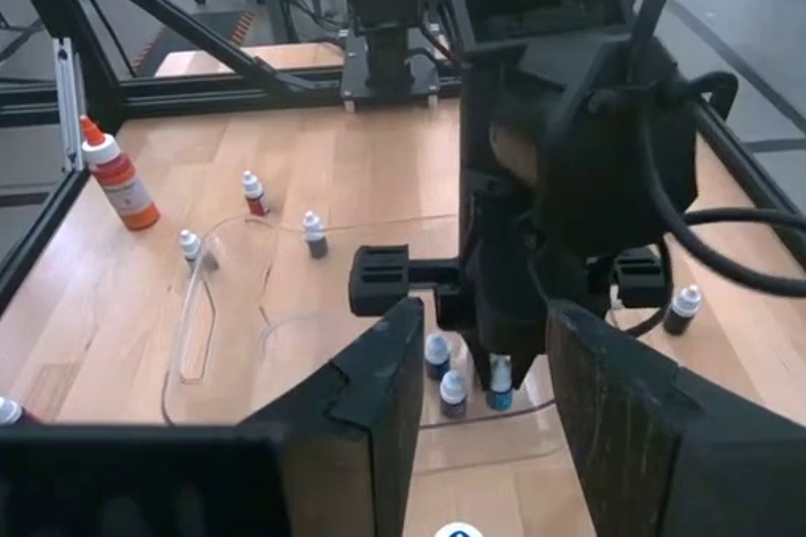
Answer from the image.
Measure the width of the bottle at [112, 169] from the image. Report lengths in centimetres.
3.4 centimetres.
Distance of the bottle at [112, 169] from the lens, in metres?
0.468 metres.
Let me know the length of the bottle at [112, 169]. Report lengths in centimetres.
11.4 centimetres.
